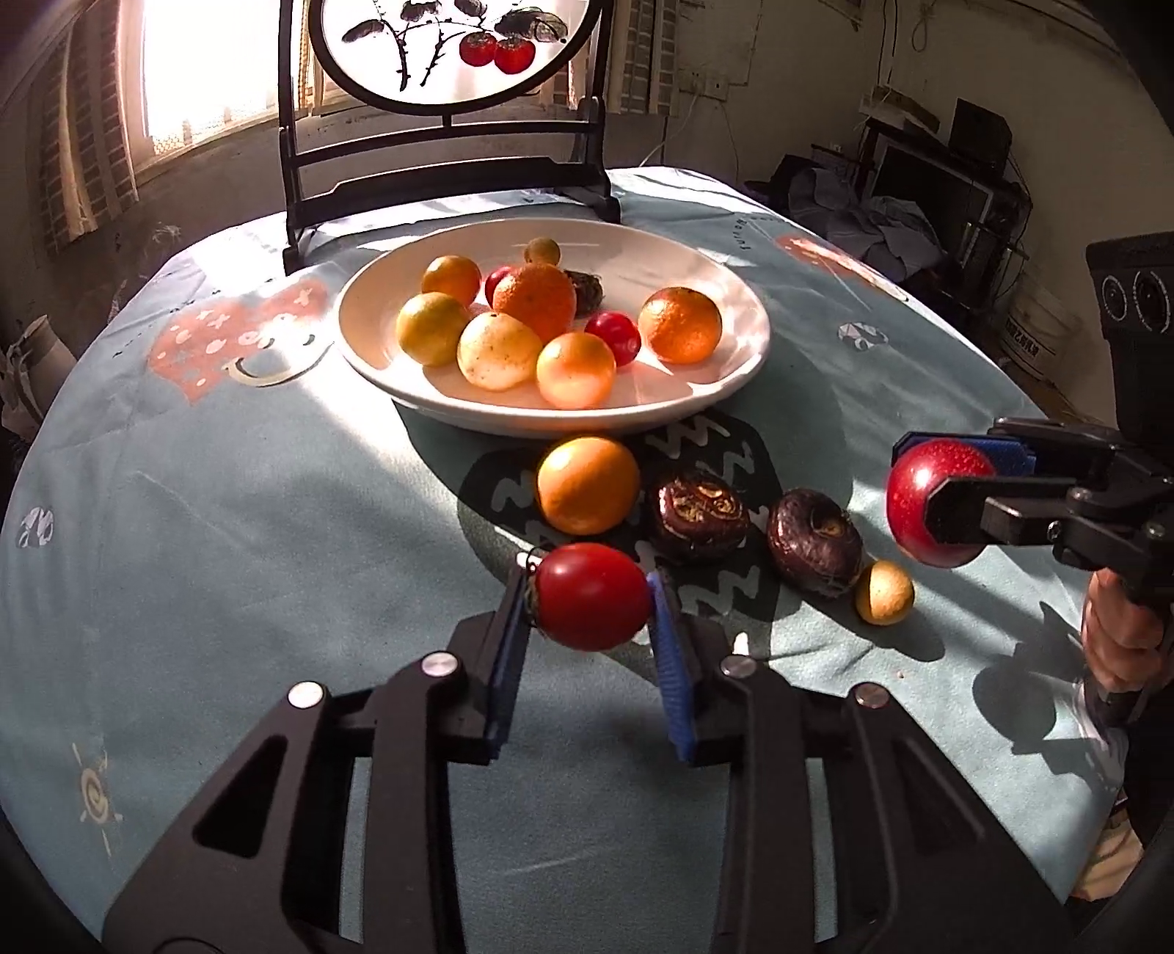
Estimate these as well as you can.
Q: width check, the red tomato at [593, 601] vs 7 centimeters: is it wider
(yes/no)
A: no
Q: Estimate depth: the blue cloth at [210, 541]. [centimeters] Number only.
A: 14.2
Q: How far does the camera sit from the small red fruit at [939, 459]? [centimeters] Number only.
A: 9.8
